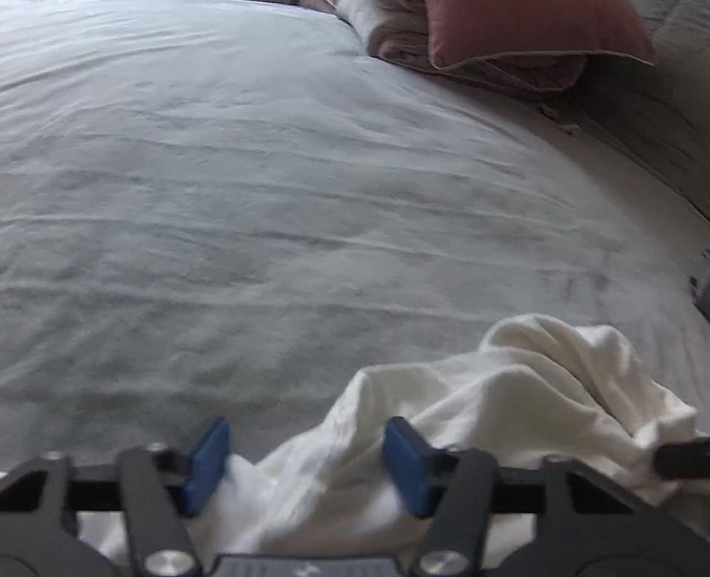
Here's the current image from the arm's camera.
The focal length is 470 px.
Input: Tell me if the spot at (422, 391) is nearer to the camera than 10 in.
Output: yep
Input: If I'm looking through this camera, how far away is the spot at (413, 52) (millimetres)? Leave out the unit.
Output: 798
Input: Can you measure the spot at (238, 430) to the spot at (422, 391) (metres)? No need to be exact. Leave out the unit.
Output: 0.07
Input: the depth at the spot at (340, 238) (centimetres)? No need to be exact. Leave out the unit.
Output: 28
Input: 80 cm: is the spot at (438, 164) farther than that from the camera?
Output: nope
